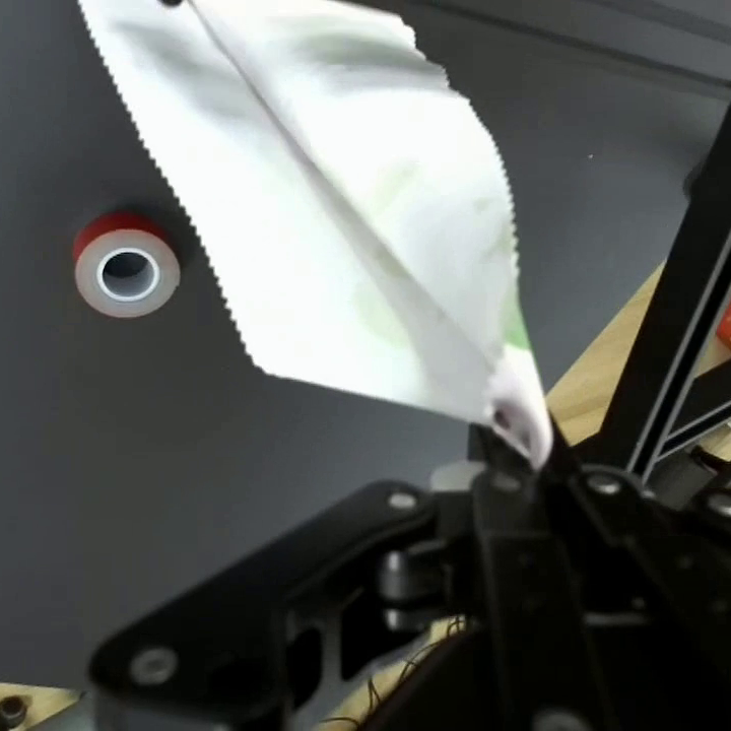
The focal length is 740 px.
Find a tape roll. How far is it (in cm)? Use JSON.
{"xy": [125, 262], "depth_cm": 40.2}
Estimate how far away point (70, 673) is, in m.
0.592
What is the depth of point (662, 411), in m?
0.338
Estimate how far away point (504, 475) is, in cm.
13.2
